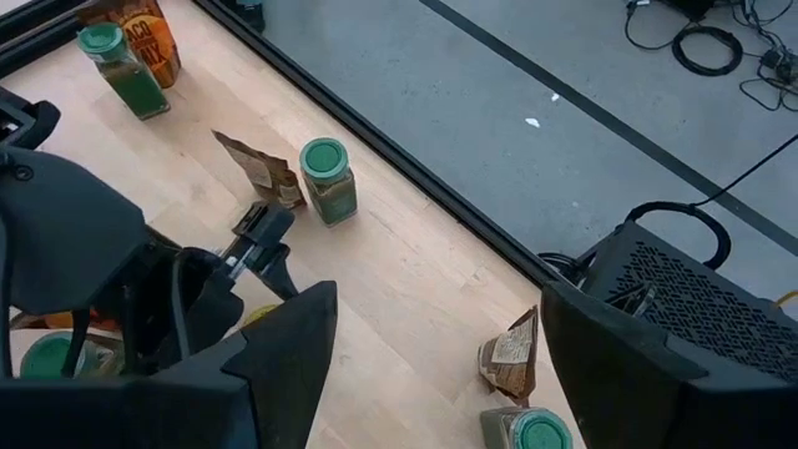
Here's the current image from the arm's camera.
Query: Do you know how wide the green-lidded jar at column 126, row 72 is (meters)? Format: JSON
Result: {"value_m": 0.043}
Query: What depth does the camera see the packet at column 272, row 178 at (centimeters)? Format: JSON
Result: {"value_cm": 40.9}
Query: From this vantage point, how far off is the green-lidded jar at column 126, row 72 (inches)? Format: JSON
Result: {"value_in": 17.6}
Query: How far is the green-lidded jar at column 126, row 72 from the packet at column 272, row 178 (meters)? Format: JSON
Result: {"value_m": 0.220}
